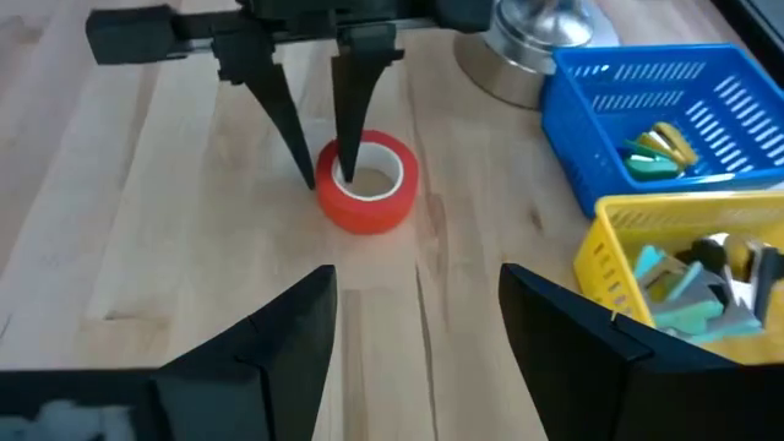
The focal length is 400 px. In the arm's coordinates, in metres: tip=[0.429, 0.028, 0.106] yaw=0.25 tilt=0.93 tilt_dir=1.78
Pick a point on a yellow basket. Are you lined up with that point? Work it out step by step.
Yellow basket: pixel (663, 221)
Where the gripper would land if lowered straight down: (397, 374)
Gap right in the picture ≈ 0.148 m
Gap up in the picture ≈ 0.077 m
Picture right, in the arm's axes = (cos(yaw), sin(yaw)) = (cos(0.25), sin(0.25)) = (0.969, 0.247)
Picture up, in the arm's axes = (-sin(yaw), cos(yaw)) = (-0.247, 0.969)
Move = gap right * picture right + gap up * picture up = 0.148 * (0.969, 0.247) + 0.077 * (-0.247, 0.969) = (0.124, 0.111) m
Goal = tip + move = (0.429, 0.028) + (0.124, 0.111) = (0.553, 0.139) m
Length of the move = sqrt(0.124^2 + 0.111^2) = 0.166 m
Lined up (within 0.02 m)? 0.166 >= 0.02, so no
